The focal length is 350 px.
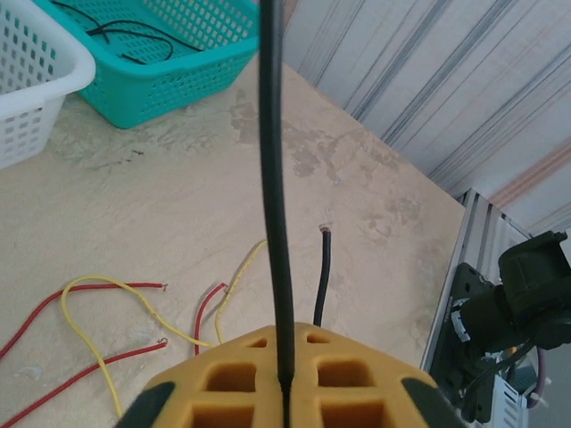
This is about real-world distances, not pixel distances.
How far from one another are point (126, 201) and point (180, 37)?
31.2 centimetres

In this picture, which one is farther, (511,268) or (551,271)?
(511,268)

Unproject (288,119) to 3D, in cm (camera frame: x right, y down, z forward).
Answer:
(1.0, -13.9, 52.5)

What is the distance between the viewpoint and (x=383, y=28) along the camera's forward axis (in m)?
0.583

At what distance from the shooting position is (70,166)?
328 millimetres

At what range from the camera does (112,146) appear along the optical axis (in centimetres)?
36.2

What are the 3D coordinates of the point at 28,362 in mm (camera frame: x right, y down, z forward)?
(-170, 101, 231)

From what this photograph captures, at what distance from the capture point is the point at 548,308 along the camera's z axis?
0.308 m

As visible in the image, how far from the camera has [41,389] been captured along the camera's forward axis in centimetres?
22.6

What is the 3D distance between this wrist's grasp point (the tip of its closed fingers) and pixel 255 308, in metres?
0.237

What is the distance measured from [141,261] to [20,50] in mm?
206

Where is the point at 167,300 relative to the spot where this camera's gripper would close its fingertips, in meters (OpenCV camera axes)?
(-0.098, 0.041, 0.200)

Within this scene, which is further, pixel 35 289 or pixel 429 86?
pixel 429 86

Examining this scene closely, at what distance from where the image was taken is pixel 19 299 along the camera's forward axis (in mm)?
250

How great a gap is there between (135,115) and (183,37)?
0.220 meters

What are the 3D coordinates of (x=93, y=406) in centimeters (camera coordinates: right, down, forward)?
(-12.7, 13.1, 23.2)

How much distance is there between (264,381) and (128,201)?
30.8 cm

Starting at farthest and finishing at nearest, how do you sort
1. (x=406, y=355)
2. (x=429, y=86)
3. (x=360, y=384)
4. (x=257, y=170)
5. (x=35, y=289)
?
1. (x=429, y=86)
2. (x=257, y=170)
3. (x=406, y=355)
4. (x=35, y=289)
5. (x=360, y=384)

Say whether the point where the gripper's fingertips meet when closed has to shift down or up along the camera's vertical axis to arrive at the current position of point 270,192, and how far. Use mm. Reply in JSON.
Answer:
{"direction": "up", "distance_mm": 37}

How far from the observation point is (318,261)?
0.388 metres

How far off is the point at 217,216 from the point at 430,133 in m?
0.452

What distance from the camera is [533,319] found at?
318mm

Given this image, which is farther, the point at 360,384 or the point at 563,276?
the point at 563,276

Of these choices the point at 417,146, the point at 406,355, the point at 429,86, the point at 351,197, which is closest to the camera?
the point at 406,355

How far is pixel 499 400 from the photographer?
0.376 m

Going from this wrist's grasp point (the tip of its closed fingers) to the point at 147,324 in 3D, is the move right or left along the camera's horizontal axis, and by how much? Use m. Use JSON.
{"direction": "left", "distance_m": 0.108}

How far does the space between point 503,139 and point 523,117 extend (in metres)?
0.044
